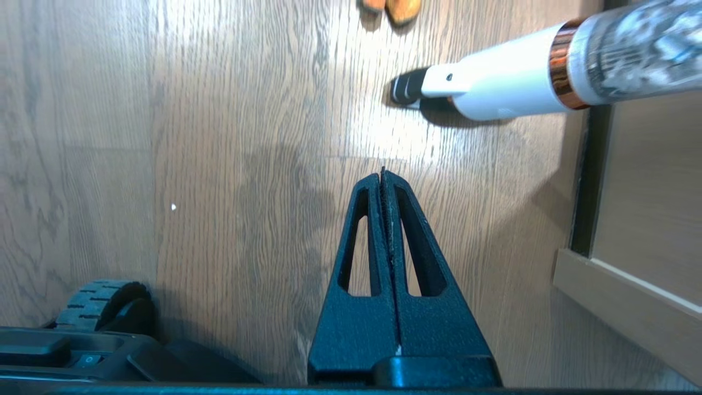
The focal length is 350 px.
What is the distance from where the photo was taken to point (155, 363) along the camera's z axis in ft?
1.127

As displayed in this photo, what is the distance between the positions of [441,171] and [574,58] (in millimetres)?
258

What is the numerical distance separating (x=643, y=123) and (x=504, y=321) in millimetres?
332

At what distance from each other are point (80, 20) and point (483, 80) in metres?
0.547

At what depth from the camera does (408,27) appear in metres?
0.494

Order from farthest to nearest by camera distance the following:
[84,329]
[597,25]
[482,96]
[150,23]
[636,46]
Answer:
[150,23] > [84,329] > [482,96] > [597,25] > [636,46]

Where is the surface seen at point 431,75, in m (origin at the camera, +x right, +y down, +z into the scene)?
(0.088, -0.132, 0.390)

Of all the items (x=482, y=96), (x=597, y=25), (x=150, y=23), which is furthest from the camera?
(x=150, y=23)

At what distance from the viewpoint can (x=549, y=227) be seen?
1.739 ft

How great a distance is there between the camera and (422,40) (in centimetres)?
49.7

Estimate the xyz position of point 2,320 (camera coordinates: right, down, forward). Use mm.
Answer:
(-548, 199, 547)

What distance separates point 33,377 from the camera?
29.8 centimetres

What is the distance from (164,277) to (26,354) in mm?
220

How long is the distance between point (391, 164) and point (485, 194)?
0.148 metres

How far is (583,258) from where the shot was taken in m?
0.481

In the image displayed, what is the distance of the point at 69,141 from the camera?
1.680ft

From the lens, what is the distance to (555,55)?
0.289 m

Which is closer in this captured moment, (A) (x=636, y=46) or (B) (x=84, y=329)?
(A) (x=636, y=46)

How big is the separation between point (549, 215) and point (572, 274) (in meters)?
0.090

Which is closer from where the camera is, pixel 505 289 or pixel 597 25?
pixel 597 25

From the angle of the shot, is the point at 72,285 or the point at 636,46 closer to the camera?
the point at 636,46

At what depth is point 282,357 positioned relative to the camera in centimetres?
55.5

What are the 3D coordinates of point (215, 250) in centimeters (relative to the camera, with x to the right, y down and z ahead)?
(-20.7, 8.4, 53.2)
